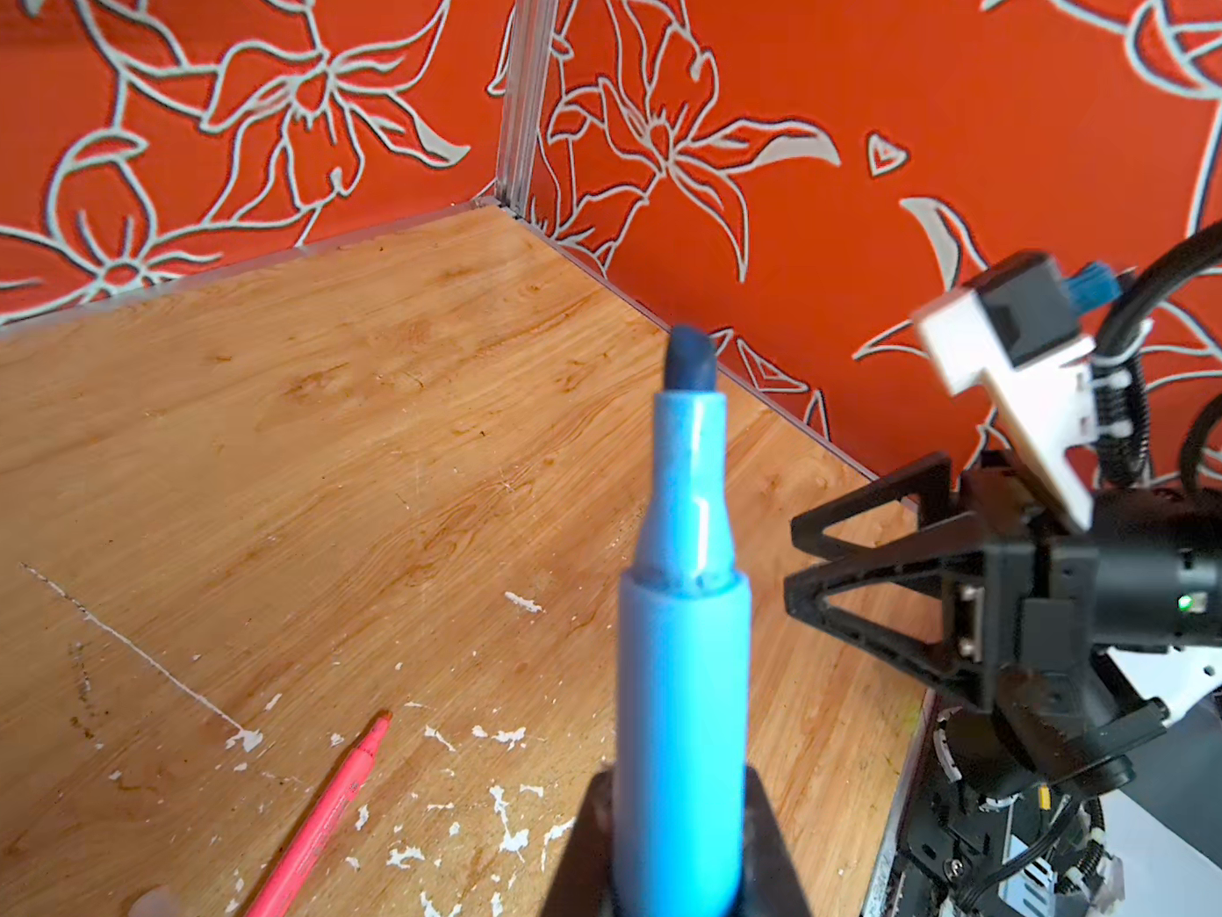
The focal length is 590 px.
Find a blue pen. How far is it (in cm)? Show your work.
Pixel: (682, 669)
Endpoints: (617, 668), (749, 670)
Apparent size = sqrt((749 - 617)^2 + (670 - 668)^2) = 132 px
Physical size ≈ 1.5 cm
Depth = focal length * physical size / apparent size = 590 * 1.5 / 132 = 6.7 cm
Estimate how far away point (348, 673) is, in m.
0.371
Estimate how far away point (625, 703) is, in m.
0.065
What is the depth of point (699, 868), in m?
0.066
